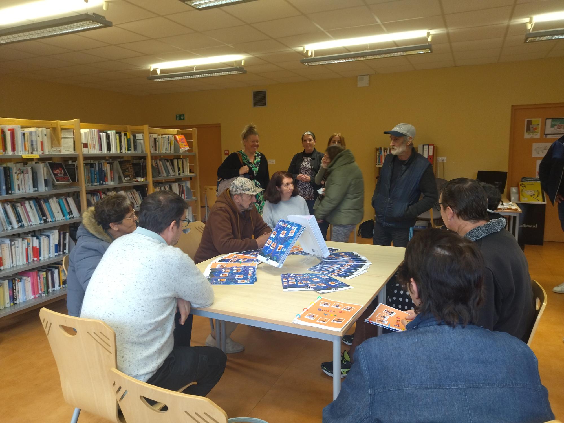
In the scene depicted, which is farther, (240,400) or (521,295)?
(240,400)

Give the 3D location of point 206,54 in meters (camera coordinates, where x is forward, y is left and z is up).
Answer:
(5.45, 1.05, 2.19)

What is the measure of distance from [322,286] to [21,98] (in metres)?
7.15

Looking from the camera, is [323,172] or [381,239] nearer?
[381,239]

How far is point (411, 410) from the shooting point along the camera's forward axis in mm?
954

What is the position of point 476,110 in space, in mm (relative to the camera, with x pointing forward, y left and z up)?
(6320, -3140, 1633)

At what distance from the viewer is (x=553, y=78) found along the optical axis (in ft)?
19.2

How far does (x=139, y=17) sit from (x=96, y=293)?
11.0ft

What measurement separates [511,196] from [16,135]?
6.52m

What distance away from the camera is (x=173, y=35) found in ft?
14.9

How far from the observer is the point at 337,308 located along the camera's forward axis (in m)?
1.73

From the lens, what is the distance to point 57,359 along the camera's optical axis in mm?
1590

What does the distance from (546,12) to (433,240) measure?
4.16m

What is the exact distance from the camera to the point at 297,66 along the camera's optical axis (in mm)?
6230

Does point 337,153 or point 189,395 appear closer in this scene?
point 189,395

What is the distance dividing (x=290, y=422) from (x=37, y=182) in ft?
10.1

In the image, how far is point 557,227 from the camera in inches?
245

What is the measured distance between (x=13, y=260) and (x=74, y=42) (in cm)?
282

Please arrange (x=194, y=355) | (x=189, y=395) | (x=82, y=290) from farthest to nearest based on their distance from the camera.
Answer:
(x=82, y=290)
(x=194, y=355)
(x=189, y=395)

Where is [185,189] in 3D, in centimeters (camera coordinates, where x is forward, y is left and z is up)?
(576, 142, 32)

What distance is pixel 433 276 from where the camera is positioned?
1.12 metres

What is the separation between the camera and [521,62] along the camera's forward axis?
5.98 m

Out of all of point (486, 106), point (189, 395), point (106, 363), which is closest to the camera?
point (189, 395)
